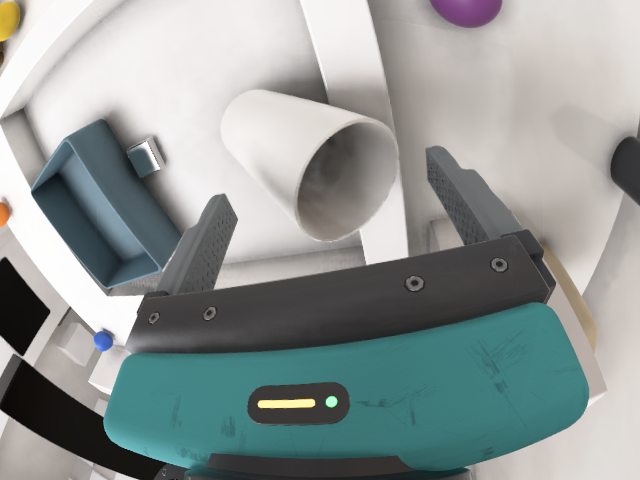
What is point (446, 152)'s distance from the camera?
125 millimetres

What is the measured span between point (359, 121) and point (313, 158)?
0.090m

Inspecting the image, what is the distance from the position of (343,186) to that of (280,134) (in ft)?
0.214

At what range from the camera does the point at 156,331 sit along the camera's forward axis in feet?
0.219

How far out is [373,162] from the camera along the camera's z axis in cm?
16.8

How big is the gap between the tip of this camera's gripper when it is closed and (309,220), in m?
0.026

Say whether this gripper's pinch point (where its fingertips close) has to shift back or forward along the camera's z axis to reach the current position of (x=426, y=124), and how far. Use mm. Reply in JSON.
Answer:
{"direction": "forward", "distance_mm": 79}

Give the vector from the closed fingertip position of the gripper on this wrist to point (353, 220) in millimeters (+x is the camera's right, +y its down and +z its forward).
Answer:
(18, 18, 21)

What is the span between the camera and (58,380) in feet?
4.702

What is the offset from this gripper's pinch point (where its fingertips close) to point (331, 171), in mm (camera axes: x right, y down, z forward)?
(5, -18, 45)

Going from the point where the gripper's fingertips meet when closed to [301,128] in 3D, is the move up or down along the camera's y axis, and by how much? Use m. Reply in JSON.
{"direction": "up", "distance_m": 0.022}

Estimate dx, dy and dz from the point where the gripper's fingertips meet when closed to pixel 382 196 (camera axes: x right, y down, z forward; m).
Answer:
(0.035, 0.004, 0.018)

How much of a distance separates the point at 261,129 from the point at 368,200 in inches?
3.02

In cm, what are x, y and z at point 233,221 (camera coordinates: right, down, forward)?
(-5.0, -1.1, 15.8)

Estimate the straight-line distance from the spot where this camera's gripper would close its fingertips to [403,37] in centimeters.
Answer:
15.3

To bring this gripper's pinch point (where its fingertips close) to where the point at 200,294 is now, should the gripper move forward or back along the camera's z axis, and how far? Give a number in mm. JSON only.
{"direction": "back", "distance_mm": 76}

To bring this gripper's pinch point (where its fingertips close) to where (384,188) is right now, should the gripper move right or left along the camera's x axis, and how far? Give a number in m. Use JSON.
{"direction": "right", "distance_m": 0.036}

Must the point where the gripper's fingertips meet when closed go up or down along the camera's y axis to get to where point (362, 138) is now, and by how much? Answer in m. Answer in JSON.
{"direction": "up", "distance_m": 0.032}

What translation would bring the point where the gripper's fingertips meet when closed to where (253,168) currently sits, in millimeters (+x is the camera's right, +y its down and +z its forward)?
(-41, -11, 8)

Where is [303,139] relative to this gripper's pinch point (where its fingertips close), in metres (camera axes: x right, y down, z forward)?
(-0.010, -0.015, -0.029)
